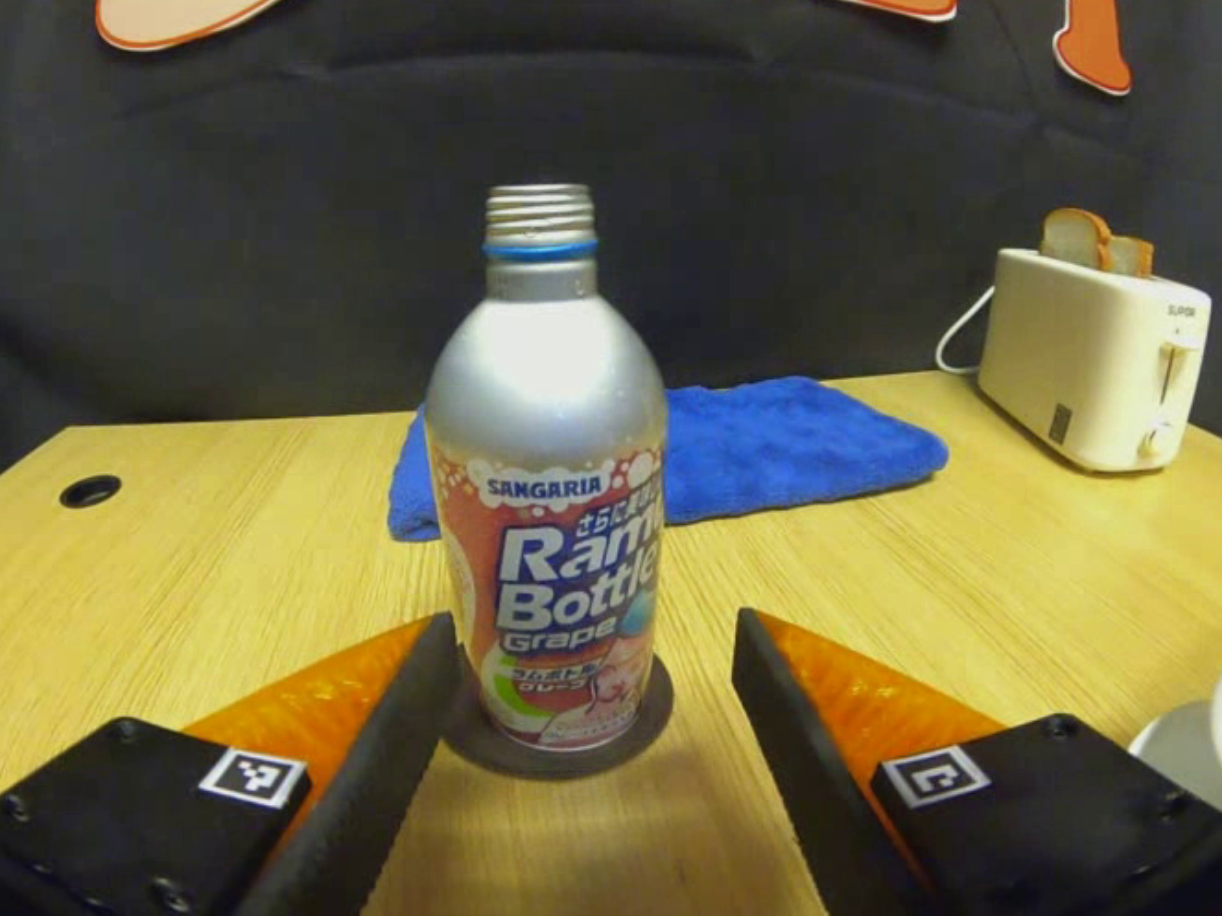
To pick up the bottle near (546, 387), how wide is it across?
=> 2.0 in
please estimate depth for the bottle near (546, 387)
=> 4.7 in
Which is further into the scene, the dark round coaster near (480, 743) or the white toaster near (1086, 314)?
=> the white toaster
